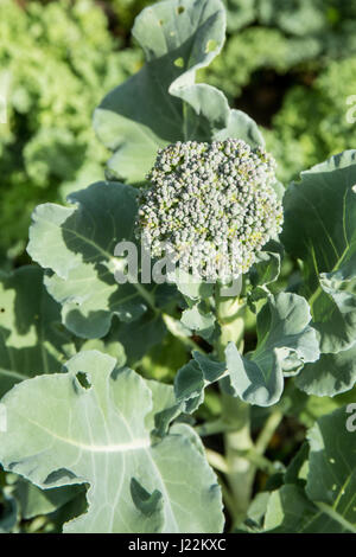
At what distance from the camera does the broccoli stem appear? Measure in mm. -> Roughly 726 mm from the viewpoint.
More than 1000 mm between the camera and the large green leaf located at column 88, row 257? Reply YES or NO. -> NO.
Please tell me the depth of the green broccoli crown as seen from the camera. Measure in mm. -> I'd estimate 569 mm.
